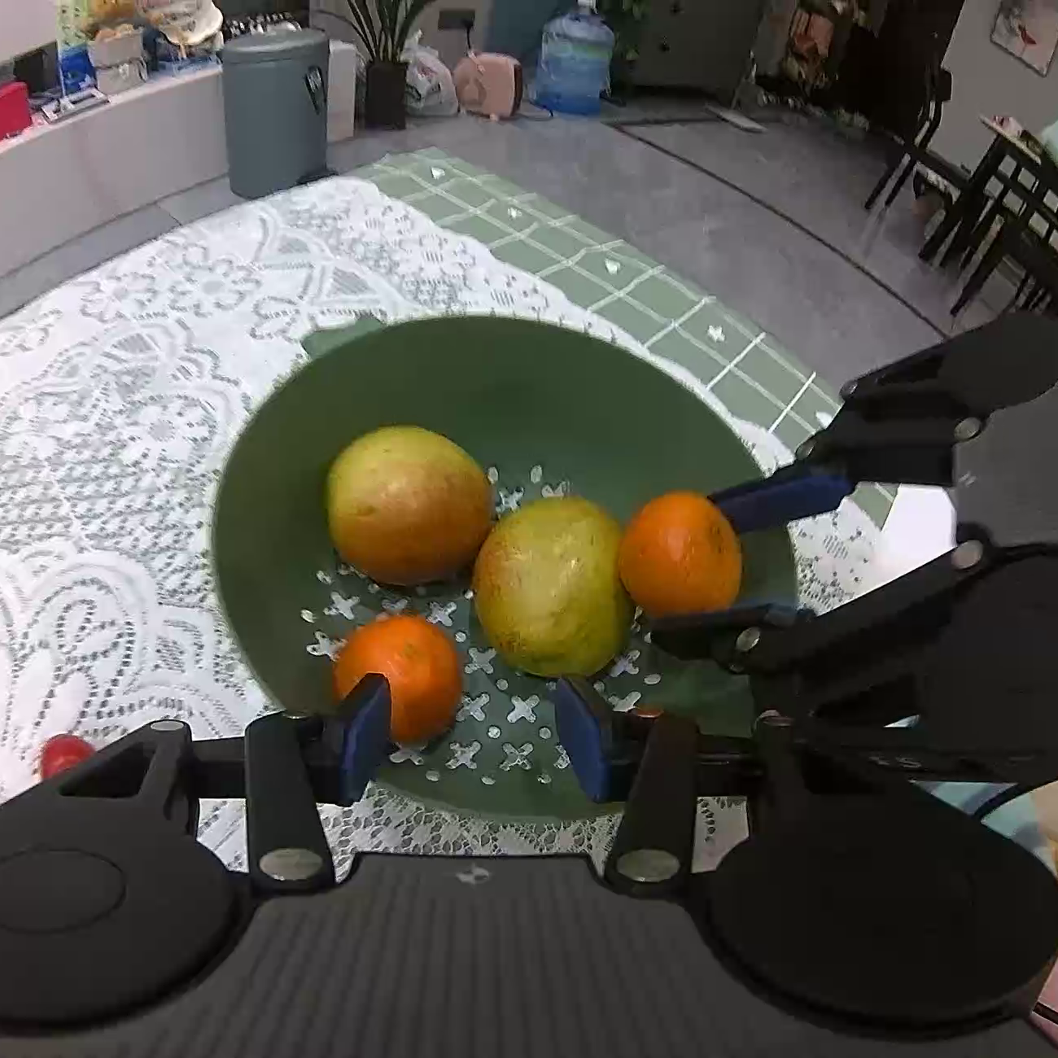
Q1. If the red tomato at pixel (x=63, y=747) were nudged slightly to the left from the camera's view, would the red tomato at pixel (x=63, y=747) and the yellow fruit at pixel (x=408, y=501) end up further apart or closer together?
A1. Further apart.

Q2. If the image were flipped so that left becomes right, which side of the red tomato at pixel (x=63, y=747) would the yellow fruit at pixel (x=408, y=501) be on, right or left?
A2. Left.

